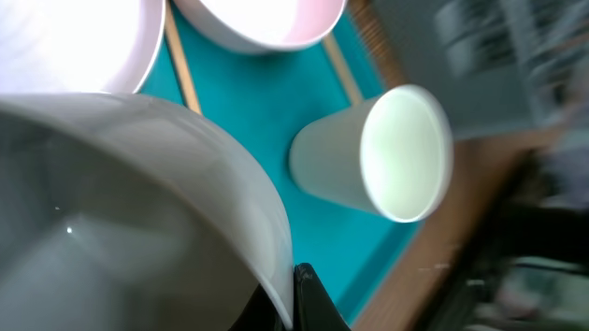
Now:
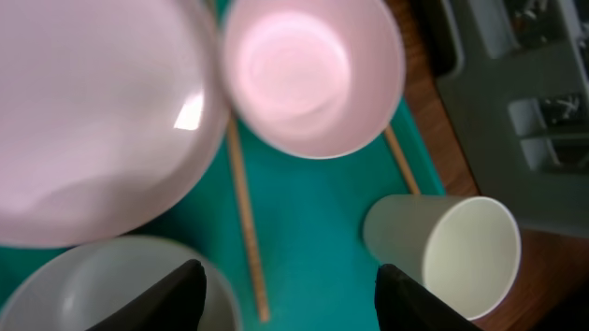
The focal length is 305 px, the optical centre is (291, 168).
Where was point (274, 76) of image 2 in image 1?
out of view
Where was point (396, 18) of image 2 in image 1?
out of view
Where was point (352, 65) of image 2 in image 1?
out of view
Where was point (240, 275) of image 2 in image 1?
hidden
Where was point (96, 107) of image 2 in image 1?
out of view
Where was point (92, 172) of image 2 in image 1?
out of view
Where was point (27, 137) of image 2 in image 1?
out of view
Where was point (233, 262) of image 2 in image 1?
hidden
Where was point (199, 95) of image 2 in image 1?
out of view
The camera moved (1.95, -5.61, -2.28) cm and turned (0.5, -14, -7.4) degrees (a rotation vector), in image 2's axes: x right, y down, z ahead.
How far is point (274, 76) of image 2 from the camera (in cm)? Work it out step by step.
Match in image 1: out of view, so can't triangulate
Estimated depth ≈ 21.5 cm
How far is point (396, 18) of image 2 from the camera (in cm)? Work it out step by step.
Match in image 1: out of view, so can't triangulate
Estimated depth ≈ 25.6 cm
